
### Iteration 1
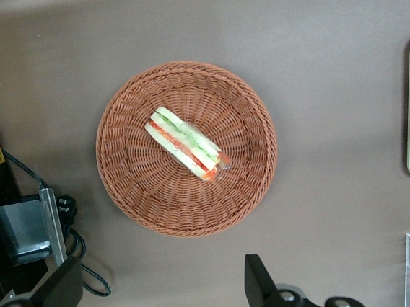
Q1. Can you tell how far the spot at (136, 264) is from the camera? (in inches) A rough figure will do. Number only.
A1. 22

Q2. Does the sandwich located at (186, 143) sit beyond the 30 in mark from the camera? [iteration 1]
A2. nope


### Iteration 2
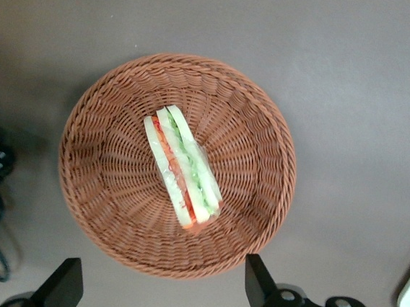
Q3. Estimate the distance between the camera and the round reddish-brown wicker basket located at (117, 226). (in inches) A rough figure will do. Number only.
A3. 15

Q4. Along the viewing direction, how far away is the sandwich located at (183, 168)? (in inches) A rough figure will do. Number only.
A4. 12

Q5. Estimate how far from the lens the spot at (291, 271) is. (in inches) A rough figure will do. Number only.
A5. 17

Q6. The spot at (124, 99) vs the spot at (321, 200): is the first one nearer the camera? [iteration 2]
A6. yep

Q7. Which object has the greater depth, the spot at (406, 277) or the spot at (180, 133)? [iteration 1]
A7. spot at (406, 277)


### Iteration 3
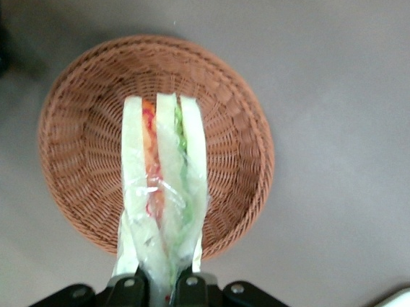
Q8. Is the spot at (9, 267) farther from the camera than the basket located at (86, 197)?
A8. yep

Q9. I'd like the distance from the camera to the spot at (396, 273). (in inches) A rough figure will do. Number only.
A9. 16

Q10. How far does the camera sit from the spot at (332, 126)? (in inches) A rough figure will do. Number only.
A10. 14


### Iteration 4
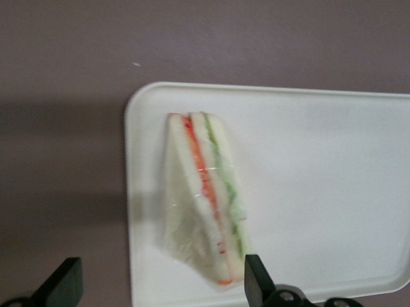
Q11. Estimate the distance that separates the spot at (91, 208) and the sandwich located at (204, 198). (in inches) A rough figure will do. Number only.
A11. 5

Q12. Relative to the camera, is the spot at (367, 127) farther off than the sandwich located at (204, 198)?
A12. yep

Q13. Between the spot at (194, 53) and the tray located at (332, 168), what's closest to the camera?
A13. spot at (194, 53)

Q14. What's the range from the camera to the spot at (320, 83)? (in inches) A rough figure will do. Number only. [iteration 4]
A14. 11

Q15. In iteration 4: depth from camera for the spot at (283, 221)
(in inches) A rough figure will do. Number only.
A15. 13

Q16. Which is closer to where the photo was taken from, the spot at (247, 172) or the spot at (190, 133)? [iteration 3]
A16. spot at (190, 133)

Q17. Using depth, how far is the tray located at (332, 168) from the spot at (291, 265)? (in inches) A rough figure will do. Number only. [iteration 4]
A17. 5

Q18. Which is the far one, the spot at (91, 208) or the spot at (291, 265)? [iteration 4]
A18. spot at (291, 265)

